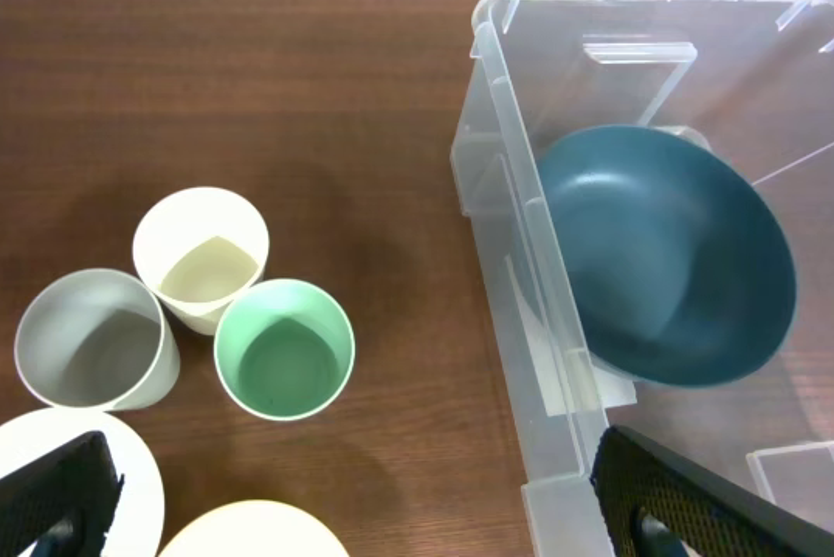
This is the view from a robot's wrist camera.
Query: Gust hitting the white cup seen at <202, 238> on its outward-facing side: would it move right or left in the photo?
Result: right
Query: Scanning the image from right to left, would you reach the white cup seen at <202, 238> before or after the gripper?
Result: after
